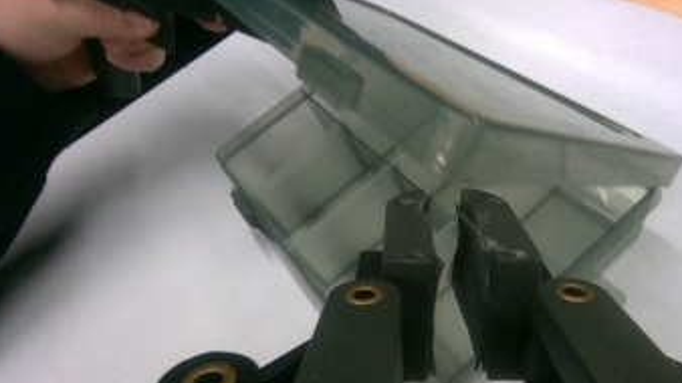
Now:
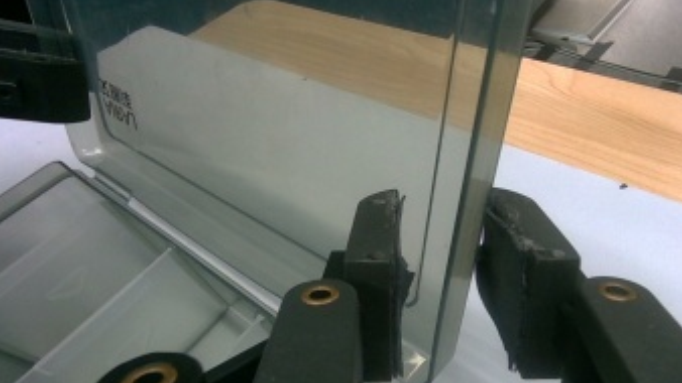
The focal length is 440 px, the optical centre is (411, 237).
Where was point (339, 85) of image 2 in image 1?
out of view
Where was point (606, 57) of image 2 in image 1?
out of view
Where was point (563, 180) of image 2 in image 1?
out of view
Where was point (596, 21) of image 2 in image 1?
out of view
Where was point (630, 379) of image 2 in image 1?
on the gripper
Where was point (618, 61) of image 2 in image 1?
out of view
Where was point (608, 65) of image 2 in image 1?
out of view
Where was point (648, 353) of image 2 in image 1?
on the gripper
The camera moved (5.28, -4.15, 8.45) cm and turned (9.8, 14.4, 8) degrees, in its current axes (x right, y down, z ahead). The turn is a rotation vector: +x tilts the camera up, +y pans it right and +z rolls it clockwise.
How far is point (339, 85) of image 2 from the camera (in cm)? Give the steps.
Same point in image 1: out of view, so can't triangulate
Depth ≈ 9.8 cm
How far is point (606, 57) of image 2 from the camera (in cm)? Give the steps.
Same point in image 1: out of view, so can't triangulate
Depth ≈ 140.7 cm
